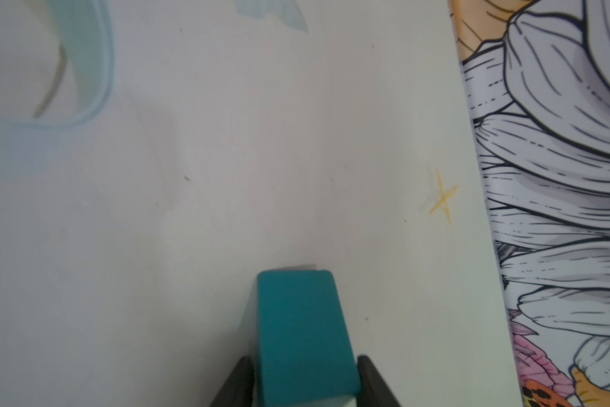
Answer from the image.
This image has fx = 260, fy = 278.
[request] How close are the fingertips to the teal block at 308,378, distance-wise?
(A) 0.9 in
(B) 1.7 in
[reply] A
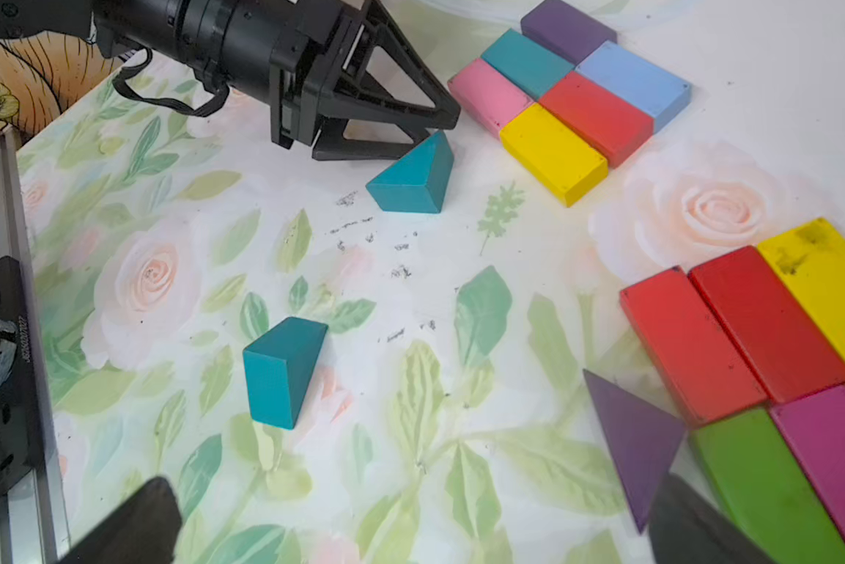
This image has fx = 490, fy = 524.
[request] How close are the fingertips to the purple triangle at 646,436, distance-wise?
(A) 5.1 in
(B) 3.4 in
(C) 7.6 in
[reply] A
